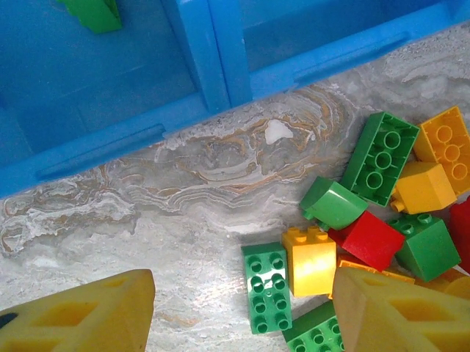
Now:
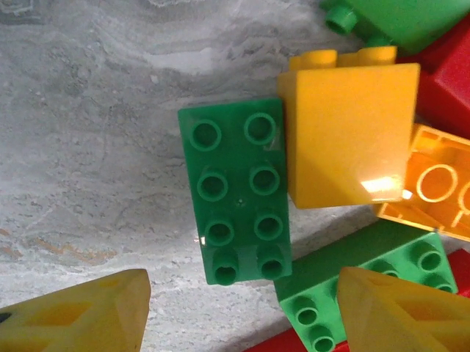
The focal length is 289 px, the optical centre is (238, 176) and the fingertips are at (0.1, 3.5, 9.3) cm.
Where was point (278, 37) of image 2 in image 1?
[282, 218]
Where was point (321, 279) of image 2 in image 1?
[306, 329]
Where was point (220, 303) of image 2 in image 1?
[253, 347]
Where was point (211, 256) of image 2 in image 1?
[256, 319]
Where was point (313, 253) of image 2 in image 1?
[302, 316]
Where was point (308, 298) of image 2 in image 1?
[301, 340]
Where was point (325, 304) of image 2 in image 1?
[309, 343]
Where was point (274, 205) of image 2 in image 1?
[284, 295]
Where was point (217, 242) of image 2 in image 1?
[259, 312]
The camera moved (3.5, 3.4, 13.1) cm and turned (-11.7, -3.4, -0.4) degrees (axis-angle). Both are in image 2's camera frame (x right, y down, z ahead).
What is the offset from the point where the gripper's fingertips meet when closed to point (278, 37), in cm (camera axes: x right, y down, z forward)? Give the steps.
Match in image 1: (282, 218)
Lens distortion: small
Without the rotation = (282, 218) rotated by (11.7, 3.4, 0.4) degrees = (299, 159)
Parallax in y = 159 - 37 = 122 px
Pixels from centre = 159 - 176 = -17 px
Depth = (focal length * move down - pixels from centre * move ahead) / parallax = (289 * 3.4 - (-17) * 13.1) / 122 = (982.6 - (-222.7)) / 122 = 1205.3 / 122 = 9.9 cm
Right of the camera = (x - centre x) * depth / focal length = (278 - 238) * 9.9 / 289 = 1.4 cm
Down from the camera = (y - centre y) * depth / focal length = (37 - 176) * 9.9 / 289 = -4.8 cm
Offset = (right, down, depth) - fingertips = (1.4, -4.8, 9.9) - (0.1, 3.5, 9.3) = (1.3, -8.3, 0.6) cm
Between the fingers? no
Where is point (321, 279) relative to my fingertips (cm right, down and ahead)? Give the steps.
Match in image 1: (306, 329)
Lens distortion: small, but the point shifts too little to triangulate reliably
Depth by eye: about 10.9 cm
Right of the camera = (x - centre x) * depth / focal length = (321 - 238) * 10.9 / 289 = 3.1 cm
Down from the camera = (y - centre y) * depth / focal length = (279 - 176) * 10.9 / 289 = 3.9 cm
Offset = (right, down, depth) - fingertips = (3.1, 3.9, 10.9) - (0.1, 3.5, 9.3) = (3.0, 0.4, 1.6) cm
Between the fingers? maybe
